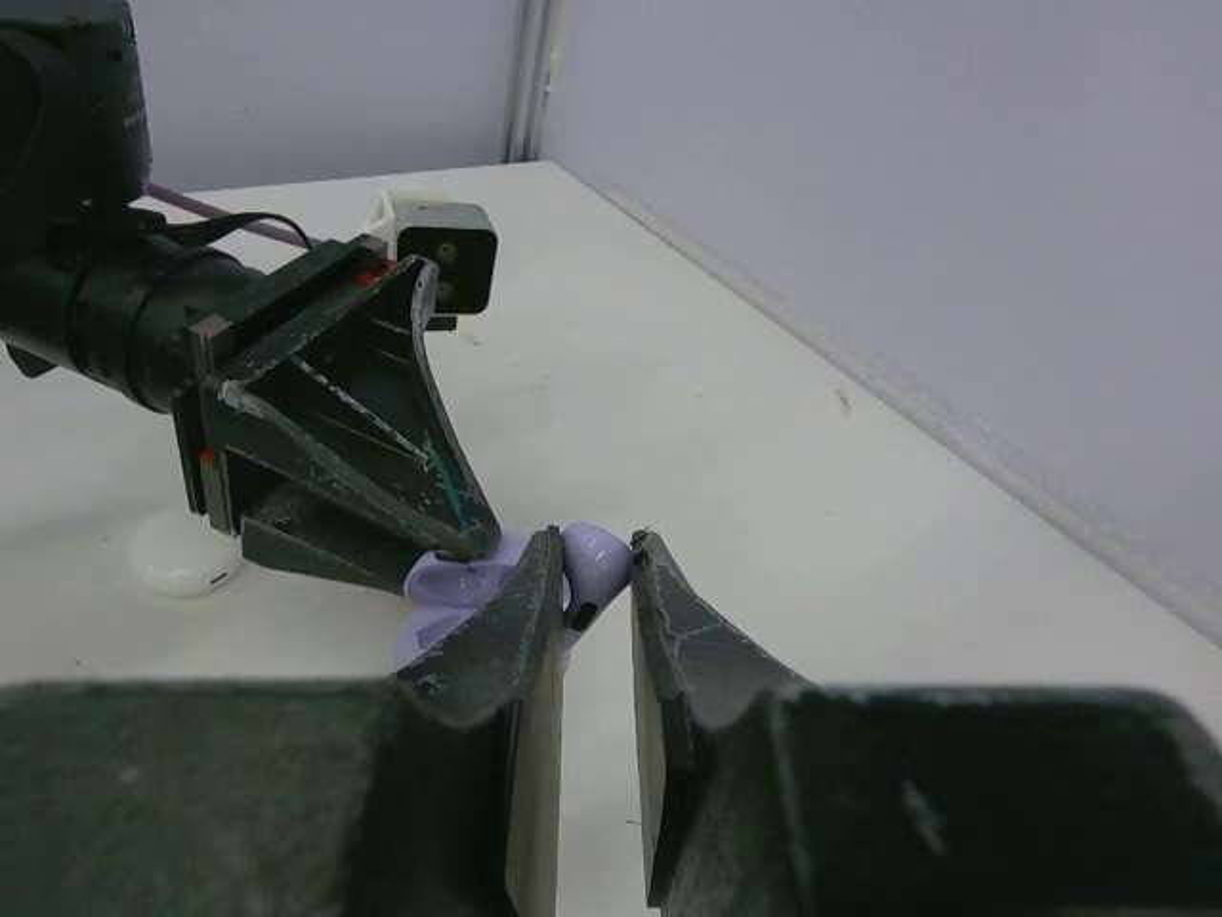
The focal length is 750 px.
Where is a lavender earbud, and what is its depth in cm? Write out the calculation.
Location: (596, 558)
Edge pixels: (594, 524), (600, 614)
Size in pixels = √((600 - 594)² + (614 - 524)²) = 90 px
Real size ≈ 1.7 cm
Distance = focal length · real size / size in pixels = 750 · 1.7 / 90 = 14.2 cm
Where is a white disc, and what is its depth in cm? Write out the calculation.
Location: (184, 562)
Edge pixels: (136, 528), (223, 584)
Size in pixels = √((223 - 136)² + (584 - 528)²) = 103 px
Real size ≈ 5.0 cm
Distance = focal length · real size / size in pixels = 750 · 5.0 / 103 = 36.4 cm
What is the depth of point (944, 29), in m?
0.49
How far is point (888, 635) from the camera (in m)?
0.42
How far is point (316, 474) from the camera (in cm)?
19.7
